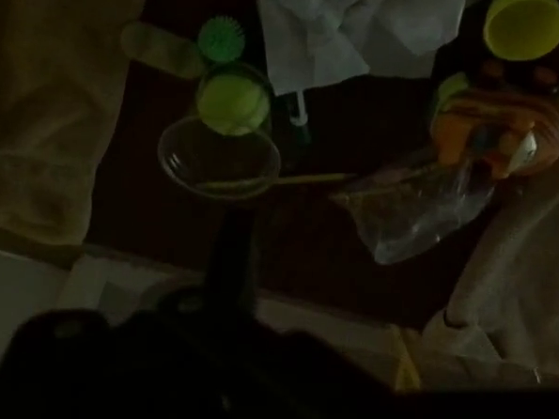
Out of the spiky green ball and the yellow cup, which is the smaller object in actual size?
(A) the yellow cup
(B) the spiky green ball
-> (B) the spiky green ball
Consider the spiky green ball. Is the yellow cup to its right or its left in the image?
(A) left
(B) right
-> (B) right
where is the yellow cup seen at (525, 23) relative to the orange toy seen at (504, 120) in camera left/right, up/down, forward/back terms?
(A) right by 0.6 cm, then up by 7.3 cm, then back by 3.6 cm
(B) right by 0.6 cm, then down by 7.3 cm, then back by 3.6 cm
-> (A) right by 0.6 cm, then up by 7.3 cm, then back by 3.6 cm
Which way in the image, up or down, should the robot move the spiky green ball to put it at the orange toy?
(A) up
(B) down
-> (B) down
